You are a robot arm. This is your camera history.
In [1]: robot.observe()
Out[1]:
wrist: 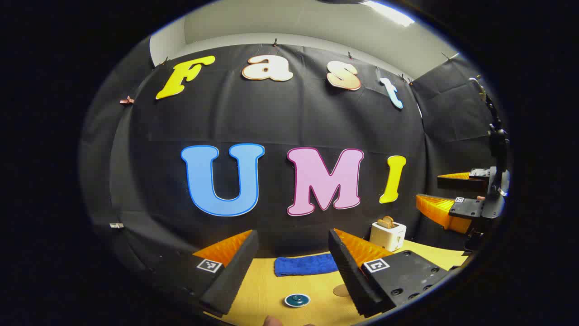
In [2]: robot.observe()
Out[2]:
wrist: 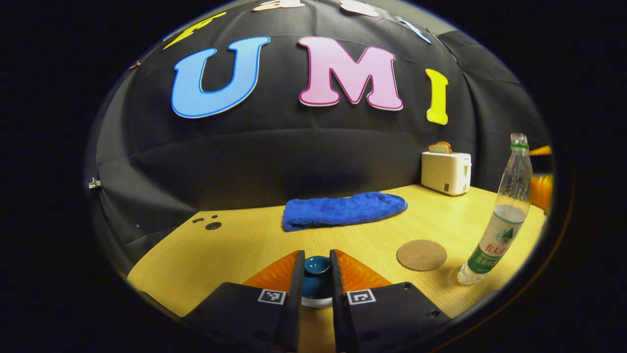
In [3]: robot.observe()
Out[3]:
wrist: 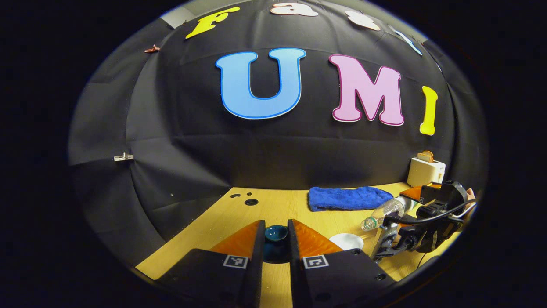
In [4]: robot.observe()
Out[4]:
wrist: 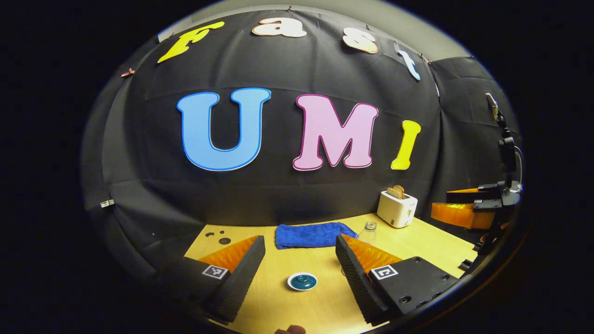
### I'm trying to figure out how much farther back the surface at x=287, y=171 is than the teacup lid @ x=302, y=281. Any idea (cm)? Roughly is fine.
25

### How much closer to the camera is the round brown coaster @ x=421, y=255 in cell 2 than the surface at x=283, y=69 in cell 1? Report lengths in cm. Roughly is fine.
36

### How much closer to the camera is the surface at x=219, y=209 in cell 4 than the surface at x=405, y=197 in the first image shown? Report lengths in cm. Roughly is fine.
12

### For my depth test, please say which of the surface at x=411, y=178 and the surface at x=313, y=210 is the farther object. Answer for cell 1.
surface at x=411, y=178

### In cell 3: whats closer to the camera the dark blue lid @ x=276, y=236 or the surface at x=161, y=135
dark blue lid @ x=276, y=236

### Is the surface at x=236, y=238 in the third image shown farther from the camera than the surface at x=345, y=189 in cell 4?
No.

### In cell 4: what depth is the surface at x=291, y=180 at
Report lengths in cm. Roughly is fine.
55

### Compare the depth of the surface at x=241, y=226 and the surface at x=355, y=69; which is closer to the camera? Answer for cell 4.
surface at x=355, y=69

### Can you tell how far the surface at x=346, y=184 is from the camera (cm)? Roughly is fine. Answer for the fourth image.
61

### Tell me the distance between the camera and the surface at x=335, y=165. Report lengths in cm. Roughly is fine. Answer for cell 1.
58

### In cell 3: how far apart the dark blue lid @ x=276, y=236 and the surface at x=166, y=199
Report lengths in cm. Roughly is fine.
64

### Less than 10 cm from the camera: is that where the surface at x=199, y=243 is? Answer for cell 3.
No.

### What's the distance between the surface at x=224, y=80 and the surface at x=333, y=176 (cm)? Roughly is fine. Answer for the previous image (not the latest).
59

